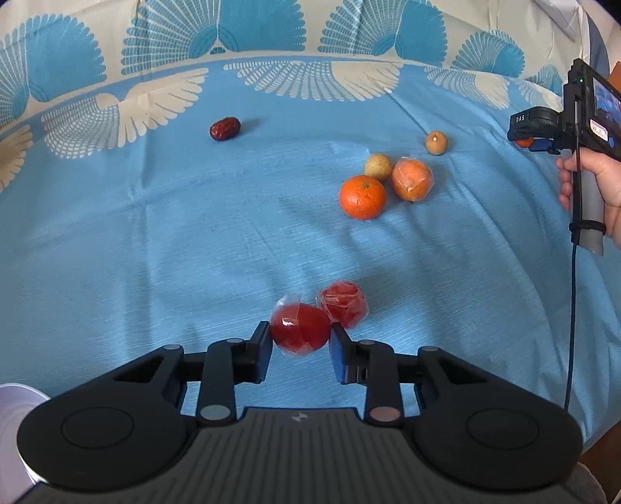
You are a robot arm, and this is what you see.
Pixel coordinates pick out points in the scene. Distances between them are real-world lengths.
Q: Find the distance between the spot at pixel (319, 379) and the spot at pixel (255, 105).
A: approx. 29.7 cm
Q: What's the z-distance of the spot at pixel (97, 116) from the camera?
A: approx. 28.4 cm
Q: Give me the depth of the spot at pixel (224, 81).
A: approx. 32.3 cm
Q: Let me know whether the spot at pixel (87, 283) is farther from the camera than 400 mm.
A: no
